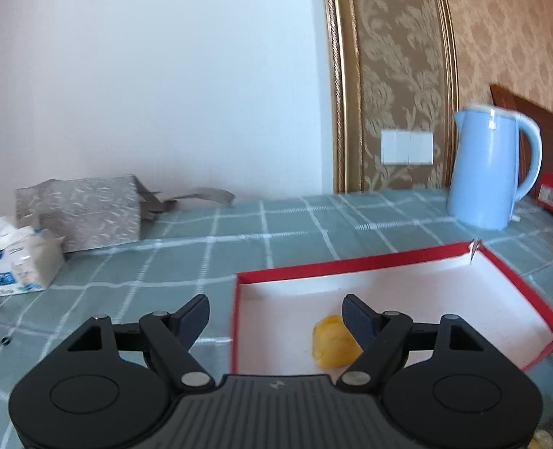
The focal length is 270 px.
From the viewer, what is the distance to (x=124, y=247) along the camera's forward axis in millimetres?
418

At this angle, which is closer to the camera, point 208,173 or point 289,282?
point 289,282

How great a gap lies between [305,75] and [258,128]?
0.635ft

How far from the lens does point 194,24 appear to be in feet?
1.817

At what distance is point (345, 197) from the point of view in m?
0.599

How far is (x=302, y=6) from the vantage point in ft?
1.853

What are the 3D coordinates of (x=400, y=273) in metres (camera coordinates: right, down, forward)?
(0.146, 0.057, 0.296)

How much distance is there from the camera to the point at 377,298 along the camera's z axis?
27.1 centimetres

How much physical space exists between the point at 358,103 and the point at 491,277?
0.496 m

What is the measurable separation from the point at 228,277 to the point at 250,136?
1.527 ft

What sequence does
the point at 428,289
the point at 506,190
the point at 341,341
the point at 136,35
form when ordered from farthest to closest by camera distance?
the point at 136,35
the point at 506,190
the point at 428,289
the point at 341,341

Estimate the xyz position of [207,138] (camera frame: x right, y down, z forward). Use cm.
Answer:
(-18.1, -22.6, 67.9)

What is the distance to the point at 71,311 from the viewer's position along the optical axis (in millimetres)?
264

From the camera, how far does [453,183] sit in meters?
0.468

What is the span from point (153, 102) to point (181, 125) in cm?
10.6

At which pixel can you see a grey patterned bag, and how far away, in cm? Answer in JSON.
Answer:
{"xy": [82, 213], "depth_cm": 39.4}

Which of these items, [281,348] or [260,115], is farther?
[260,115]

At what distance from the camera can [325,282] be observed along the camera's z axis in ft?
0.951

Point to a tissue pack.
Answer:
(20, 260)
